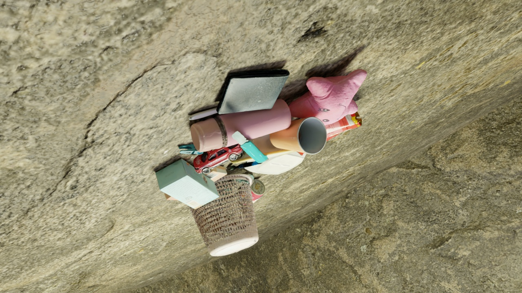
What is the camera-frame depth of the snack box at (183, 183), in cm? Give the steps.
Edge pixels: (162, 168), (209, 202)
Actual span parallel to the image plane ≈ 14.1 cm
Span in pixels = sqrt((209 - 162)^2 + (202 - 168)^2) = 58 px
Focal length ≈ 370 px
Distance from the camera = focal length * actual span / span in pixels = 370 * 14.1 / 58 = 89.9 cm
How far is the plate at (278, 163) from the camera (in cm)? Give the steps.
Edge pixels: (244, 167), (302, 161)
Actual span parallel to the image plane ≈ 18.1 cm
Span in pixels = sqrt((302 - 244)^2 + (167 - 161)^2) = 58 px
Distance from the camera = focal length * actual span / span in pixels = 370 * 18.1 / 58 = 115.5 cm
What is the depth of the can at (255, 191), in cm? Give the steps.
Edge pixels: (237, 179), (254, 202)
Actual span parallel to the image plane ≈ 10.2 cm
Span in pixels = sqrt((254 - 237)^2 + (202 - 179)^2) = 29 px
Distance from the camera = focal length * actual span / span in pixels = 370 * 10.2 / 29 = 130.1 cm
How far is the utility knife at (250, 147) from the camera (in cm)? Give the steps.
Edge pixels: (233, 133), (263, 161)
Actual span parallel to the image plane ≈ 8.5 cm
Span in pixels = sqrt((263 - 233)^2 + (161 - 133)^2) = 41 px
Distance from the camera = focal length * actual span / span in pixels = 370 * 8.5 / 41 = 76.7 cm
